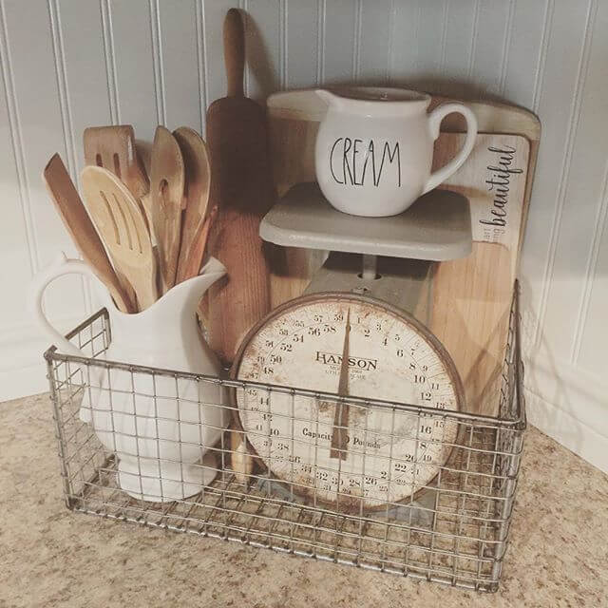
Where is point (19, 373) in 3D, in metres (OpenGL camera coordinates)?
(-0.39, -0.10, -0.98)

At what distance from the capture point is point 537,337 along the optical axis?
935 millimetres

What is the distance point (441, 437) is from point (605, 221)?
32cm

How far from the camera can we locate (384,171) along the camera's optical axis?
724 millimetres

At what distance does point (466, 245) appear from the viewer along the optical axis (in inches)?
28.1

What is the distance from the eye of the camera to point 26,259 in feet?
3.07

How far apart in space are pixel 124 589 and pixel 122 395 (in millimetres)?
193

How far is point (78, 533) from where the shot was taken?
0.76 m

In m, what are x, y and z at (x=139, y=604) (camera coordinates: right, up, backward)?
(-0.15, -0.28, -0.67)

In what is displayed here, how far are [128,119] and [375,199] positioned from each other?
1.19ft

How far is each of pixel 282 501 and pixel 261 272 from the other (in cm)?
29

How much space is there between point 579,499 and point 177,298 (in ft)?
1.70

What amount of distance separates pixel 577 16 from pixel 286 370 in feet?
1.66

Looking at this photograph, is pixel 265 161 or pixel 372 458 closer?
pixel 372 458

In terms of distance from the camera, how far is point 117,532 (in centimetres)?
76

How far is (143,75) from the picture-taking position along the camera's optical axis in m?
0.90

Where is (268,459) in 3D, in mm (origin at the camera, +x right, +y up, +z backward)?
(-39, -170, -777)

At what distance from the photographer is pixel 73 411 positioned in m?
0.96

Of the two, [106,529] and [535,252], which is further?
[535,252]

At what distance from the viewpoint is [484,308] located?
922mm

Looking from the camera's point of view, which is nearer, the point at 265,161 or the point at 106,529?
the point at 106,529
